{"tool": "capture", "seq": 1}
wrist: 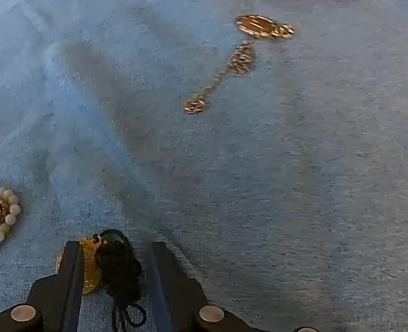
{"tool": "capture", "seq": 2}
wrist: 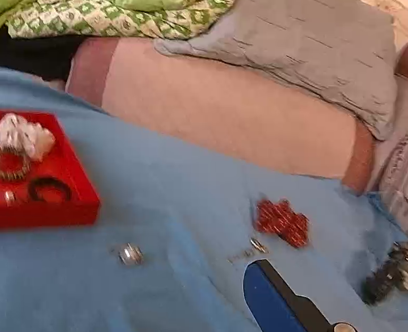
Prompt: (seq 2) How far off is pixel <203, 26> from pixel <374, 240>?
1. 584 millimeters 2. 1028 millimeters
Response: 1

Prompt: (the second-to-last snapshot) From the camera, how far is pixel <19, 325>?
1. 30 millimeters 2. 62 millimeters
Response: 2

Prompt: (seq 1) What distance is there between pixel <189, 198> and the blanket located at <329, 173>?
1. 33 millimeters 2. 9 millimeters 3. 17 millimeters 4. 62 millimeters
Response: 4

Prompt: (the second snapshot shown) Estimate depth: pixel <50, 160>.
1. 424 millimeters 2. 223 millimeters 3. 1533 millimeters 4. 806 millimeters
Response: 1

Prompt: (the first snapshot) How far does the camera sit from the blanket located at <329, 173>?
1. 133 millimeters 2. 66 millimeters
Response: 1

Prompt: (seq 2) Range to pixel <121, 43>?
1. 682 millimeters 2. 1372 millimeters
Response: 1

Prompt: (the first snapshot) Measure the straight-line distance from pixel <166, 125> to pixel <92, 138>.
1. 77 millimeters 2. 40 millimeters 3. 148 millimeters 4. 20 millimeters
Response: 2

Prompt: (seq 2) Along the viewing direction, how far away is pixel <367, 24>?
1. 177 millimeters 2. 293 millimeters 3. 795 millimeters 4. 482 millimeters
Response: 3

